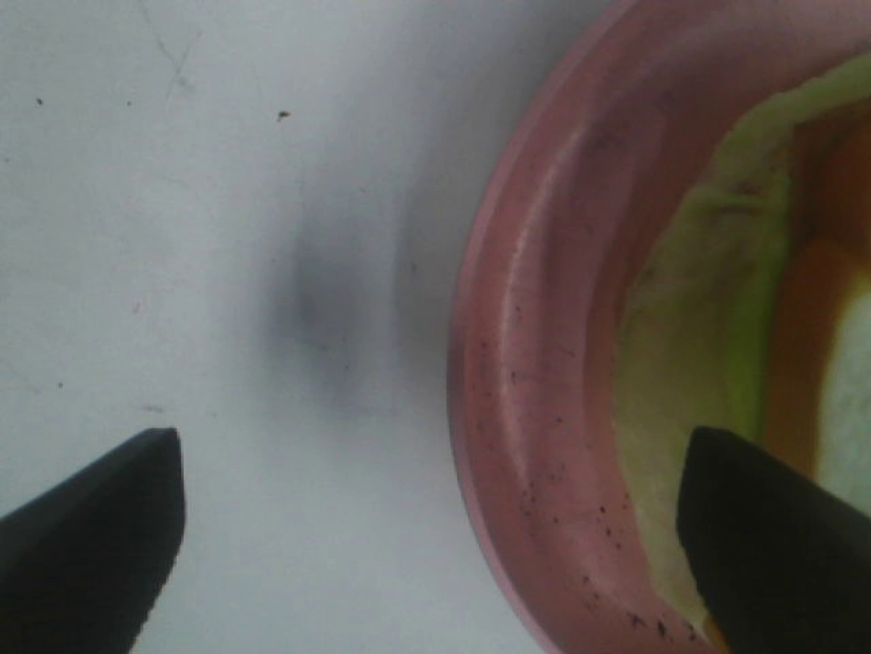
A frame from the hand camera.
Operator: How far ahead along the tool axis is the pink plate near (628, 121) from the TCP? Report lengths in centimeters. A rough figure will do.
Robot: 6
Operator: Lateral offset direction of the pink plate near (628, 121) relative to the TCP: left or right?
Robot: right
